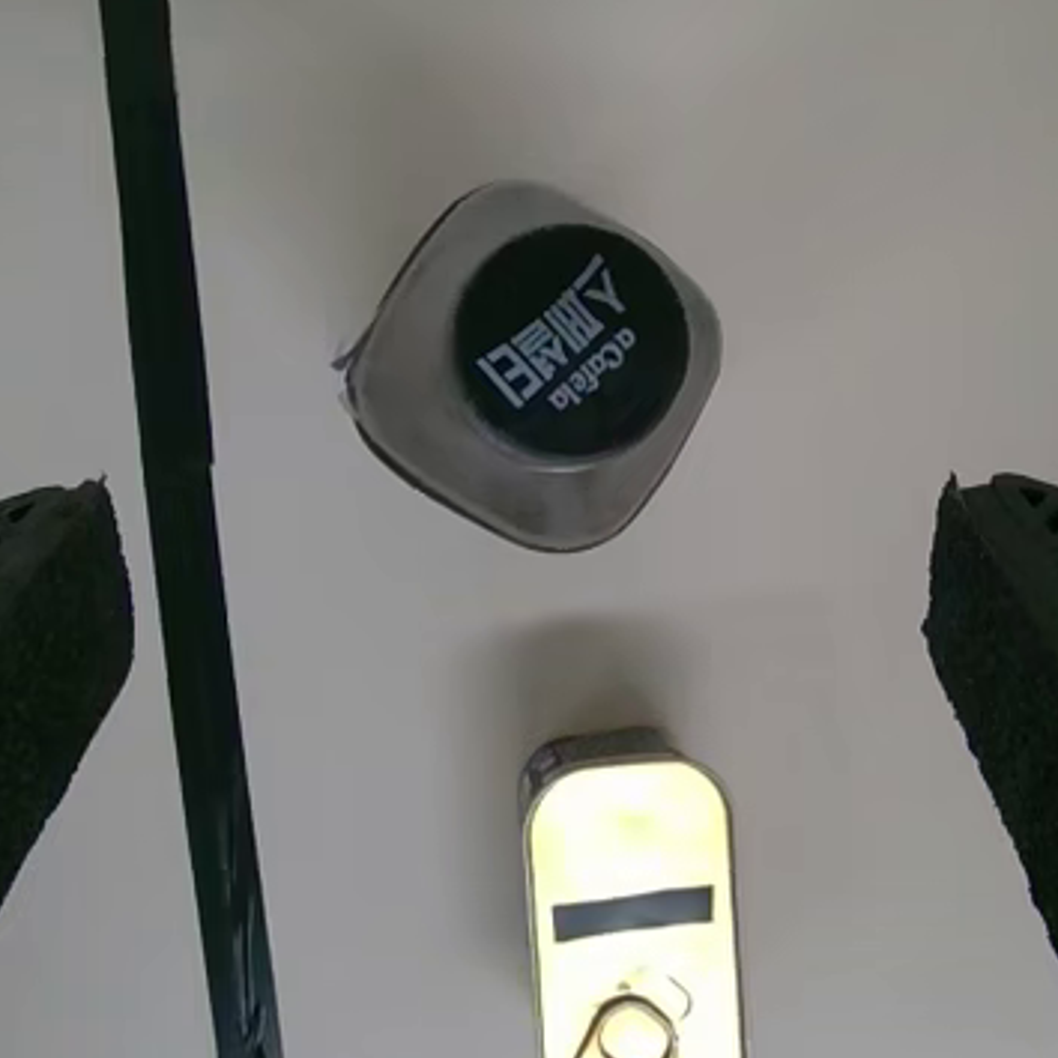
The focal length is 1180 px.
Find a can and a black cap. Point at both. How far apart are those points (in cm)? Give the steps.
Can: pixel (623, 820), depth ≈ 30.7 cm
Black cap: pixel (569, 321), depth ≈ 18.8 cm
Difference across the image ≈ 11.9 cm
Depth difference = 30.7 − 18.8 = 11.9 cm
Straight-line distance = √(difference across the image² + depth difference²) = √(11.9² + 11.9²) = 16.8 cm
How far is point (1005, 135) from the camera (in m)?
0.377
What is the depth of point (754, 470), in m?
0.362
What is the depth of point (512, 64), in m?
0.351
